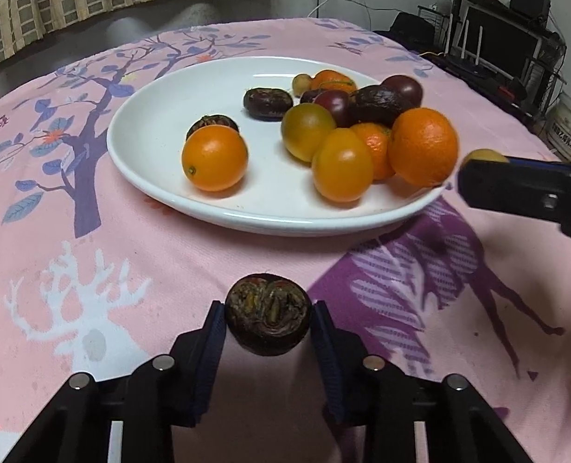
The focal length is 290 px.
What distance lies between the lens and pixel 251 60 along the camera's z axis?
10.65 inches

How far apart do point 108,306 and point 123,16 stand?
1013mm

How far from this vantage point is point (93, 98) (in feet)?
0.879

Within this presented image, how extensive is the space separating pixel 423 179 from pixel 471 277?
0.070 meters

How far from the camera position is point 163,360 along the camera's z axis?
2.93 inches

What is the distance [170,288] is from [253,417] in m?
0.073

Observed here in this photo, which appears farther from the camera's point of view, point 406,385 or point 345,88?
point 345,88

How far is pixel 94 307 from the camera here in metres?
0.119

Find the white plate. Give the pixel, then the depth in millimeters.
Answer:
(160, 129), 203 millimeters

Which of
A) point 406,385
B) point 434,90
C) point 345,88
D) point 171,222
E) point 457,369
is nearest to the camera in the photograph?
point 406,385

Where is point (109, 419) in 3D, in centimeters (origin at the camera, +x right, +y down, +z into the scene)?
(-5.1, 5.6, 5.9)

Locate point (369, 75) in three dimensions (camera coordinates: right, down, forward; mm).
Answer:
(118, -214, 339)

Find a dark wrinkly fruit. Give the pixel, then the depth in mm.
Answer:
[268, 320], 107 mm

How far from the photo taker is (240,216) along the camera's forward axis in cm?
11.4

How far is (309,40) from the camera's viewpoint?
445mm

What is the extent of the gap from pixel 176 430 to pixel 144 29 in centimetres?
108.0

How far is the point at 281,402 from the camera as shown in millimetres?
103

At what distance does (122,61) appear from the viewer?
35.0 centimetres

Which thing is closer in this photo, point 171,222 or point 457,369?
point 457,369
